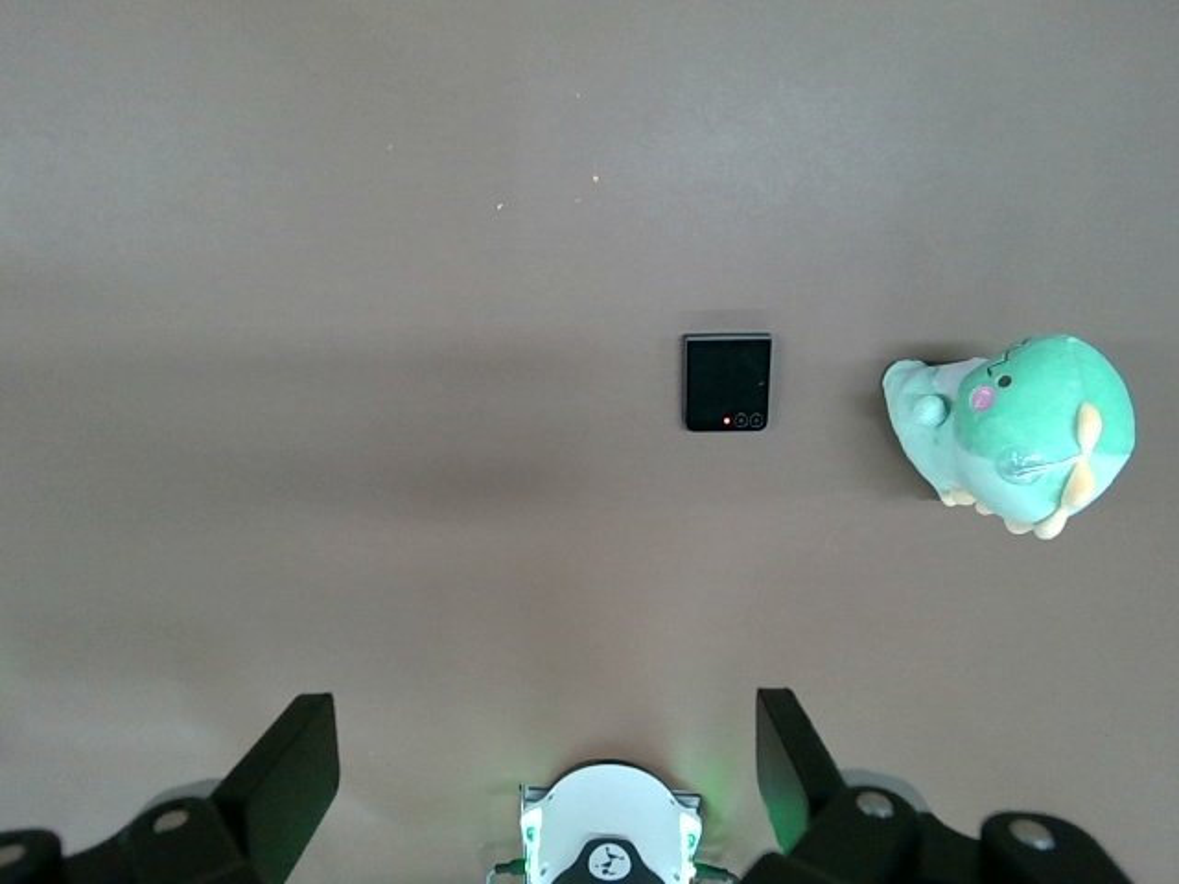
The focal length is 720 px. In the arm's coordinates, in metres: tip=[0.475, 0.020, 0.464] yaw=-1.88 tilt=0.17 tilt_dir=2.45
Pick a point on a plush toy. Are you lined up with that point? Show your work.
Plush toy: at (1021, 433)
Spot straight below the gripper: (609, 368)
Offset right in the picture ≈ 0.265 m
Offset up in the picture ≈ -0.015 m
Picture right, in the arm's axes = (cos(yaw), sin(yaw)) = (cos(-1.88), sin(-1.88)) = (-0.304, -0.953)
Picture up, in the arm's axes = (-sin(yaw), cos(yaw)) = (0.953, -0.304)
Move = offset right × picture right + offset up × picture up = 0.265 × (-0.304, -0.953) + (-0.015) × (0.953, -0.304) = (-0.095, -0.248) m
New position = tip + move = (0.475, 0.020) + (-0.095, -0.248) = (0.380, -0.228) m
Length of the move = √((-0.095)² + (-0.248)²) = 0.266 m
Lined up (within 0.02 m)? 0.266 ≥ 0.02, so no
